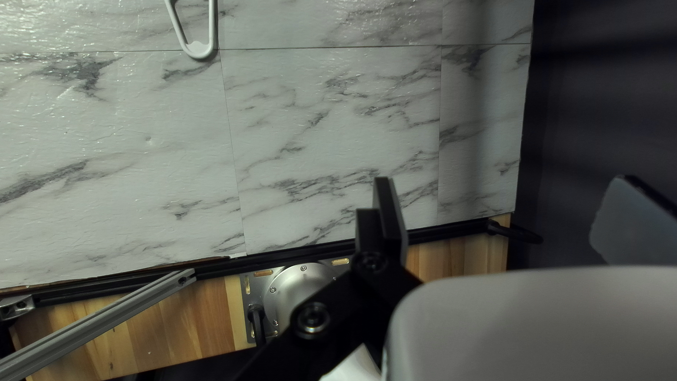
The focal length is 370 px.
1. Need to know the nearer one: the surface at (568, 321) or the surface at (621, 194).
the surface at (568, 321)
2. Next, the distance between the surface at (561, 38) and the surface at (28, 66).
Best guess: 785 mm.
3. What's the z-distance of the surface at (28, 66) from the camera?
Estimated at 415 mm.
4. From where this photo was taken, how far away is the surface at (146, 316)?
Approximately 532 mm.
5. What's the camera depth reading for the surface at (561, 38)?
I'd say 659 mm.
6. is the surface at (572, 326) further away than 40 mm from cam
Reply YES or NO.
YES
